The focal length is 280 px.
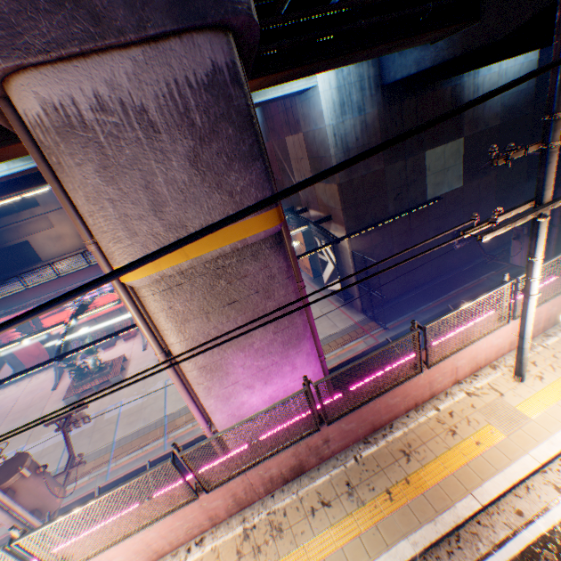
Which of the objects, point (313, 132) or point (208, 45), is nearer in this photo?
point (208, 45)

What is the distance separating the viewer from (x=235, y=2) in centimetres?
417

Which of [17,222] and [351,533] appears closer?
[351,533]

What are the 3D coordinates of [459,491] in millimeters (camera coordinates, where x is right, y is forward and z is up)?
(3175, 5045, -3759)

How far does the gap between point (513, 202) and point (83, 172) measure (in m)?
27.1

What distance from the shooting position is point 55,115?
3.97m

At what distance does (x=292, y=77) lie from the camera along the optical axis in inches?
378

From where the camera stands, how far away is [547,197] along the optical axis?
15.0ft

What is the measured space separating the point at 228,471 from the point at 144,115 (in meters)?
6.13

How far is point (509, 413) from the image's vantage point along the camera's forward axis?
5938 millimetres

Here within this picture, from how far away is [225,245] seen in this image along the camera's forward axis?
17.7 feet

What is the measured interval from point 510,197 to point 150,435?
29.0m

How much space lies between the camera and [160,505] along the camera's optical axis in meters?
5.29

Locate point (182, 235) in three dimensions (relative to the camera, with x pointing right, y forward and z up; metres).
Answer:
(-1.75, 5.07, 0.80)

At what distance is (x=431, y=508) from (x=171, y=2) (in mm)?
8871

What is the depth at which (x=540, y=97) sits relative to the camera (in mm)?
21726

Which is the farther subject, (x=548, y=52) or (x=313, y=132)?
(x=548, y=52)

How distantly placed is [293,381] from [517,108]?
23432 millimetres

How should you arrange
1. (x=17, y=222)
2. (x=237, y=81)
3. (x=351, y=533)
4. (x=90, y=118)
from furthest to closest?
(x=17, y=222)
(x=351, y=533)
(x=237, y=81)
(x=90, y=118)

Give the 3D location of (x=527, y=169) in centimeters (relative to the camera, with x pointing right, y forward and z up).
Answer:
(2073, 2387, 931)

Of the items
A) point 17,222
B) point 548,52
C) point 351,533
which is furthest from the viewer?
point 17,222

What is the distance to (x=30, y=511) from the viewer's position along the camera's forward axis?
6793 millimetres

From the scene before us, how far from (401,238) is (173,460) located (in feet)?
60.0
